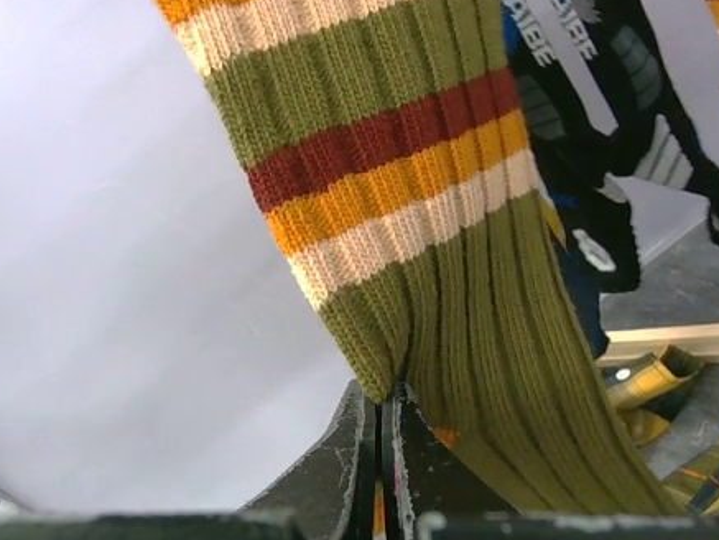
Depth order question: does the spot at pixel <681, 407> come after the spot at pixel <30, 389> going away from the camera? (yes/no)
No
Need depth of the spot at pixel <543, 422> from the camera. (Unit: meters)
Approximately 0.140 m
Locate an olive-orange striped sock with one point. Answer "can't see it" if you can't see it.
<412, 224>
